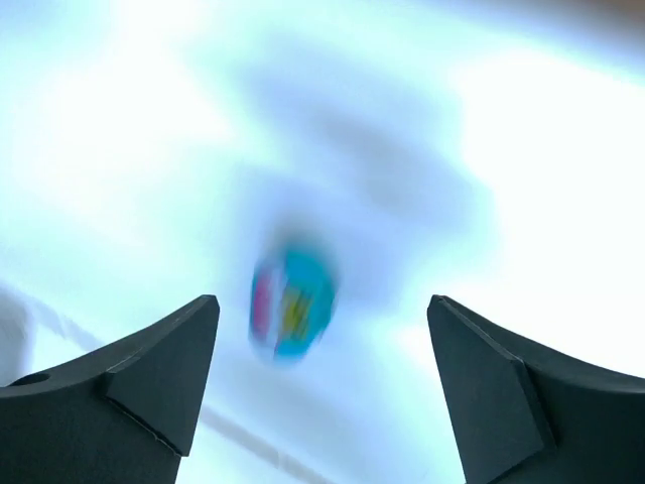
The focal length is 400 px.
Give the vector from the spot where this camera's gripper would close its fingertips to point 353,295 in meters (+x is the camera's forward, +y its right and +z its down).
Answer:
(0.090, 0.017, 0.008)

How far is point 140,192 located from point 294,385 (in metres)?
0.166

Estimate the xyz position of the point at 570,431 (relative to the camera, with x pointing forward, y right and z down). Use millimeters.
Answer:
(65, 40, 31)

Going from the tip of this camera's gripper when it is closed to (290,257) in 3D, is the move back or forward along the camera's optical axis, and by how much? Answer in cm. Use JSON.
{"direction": "forward", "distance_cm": 8.7}

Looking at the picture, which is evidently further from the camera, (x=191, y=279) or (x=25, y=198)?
(x=25, y=198)

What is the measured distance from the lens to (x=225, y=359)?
279 mm

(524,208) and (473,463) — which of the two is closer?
(473,463)

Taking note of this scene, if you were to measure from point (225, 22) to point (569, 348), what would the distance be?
25.9 cm

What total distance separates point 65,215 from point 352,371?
9.22 inches

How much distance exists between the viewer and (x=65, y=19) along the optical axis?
246 mm

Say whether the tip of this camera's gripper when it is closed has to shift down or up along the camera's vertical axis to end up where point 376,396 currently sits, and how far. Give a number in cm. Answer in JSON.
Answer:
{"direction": "down", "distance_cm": 7.4}

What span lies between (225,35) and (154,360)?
0.193 metres

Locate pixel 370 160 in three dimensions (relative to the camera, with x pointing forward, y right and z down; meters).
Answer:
(0.216, 0.022, -0.047)

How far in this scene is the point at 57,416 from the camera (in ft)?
0.199

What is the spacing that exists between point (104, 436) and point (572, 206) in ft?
0.686

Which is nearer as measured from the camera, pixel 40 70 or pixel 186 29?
pixel 186 29

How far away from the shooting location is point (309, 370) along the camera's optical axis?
261 mm

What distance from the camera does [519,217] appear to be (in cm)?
20.2

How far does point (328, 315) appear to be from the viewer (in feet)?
0.754

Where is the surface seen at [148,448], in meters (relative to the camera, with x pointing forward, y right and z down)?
(0.092, -0.042, 0.047)

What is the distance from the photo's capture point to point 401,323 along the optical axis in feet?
0.770

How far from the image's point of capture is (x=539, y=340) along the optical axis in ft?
0.704

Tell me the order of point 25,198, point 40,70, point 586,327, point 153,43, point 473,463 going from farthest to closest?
point 25,198
point 40,70
point 153,43
point 586,327
point 473,463

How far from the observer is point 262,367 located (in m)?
0.271

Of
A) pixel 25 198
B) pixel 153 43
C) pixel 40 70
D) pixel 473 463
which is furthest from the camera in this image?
pixel 25 198

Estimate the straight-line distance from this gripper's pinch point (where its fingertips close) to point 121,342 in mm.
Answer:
71
